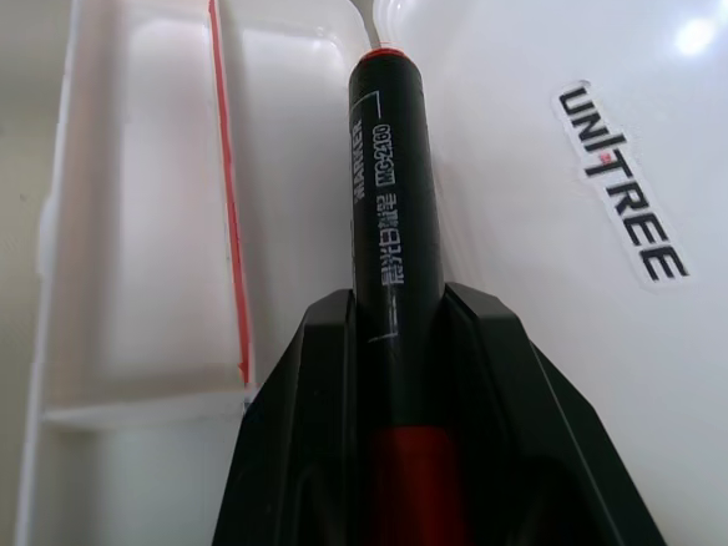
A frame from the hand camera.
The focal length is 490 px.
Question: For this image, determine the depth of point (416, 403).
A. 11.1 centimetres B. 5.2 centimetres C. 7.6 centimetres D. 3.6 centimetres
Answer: C.

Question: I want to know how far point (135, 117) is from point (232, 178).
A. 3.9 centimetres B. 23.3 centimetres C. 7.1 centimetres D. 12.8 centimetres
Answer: A.

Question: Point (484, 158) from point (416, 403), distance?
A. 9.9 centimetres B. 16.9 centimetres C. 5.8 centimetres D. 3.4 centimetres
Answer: A.

